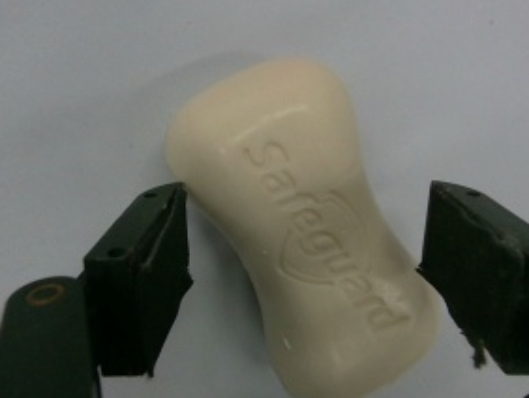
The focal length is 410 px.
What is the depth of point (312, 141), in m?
0.101
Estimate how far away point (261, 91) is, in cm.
10.2
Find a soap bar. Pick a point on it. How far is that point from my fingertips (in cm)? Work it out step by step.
Where the fingertips would meet: at (308, 207), depth ≈ 11.4 cm
Soap bar: at (263, 156), depth ≈ 9.9 cm
Ahead = object depth - fingertip depth = 9.9 - 11.4 = -1.5 cm
Right of the fingertips ≈ -1.2 cm
Down from the fingertips ≈ -1.3 cm
Distance = √(ahead² + right² + down²) = √((-1.5)² + (-1.2)² + (-1.3)²) = 2.3 cm
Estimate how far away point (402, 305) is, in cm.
9.8
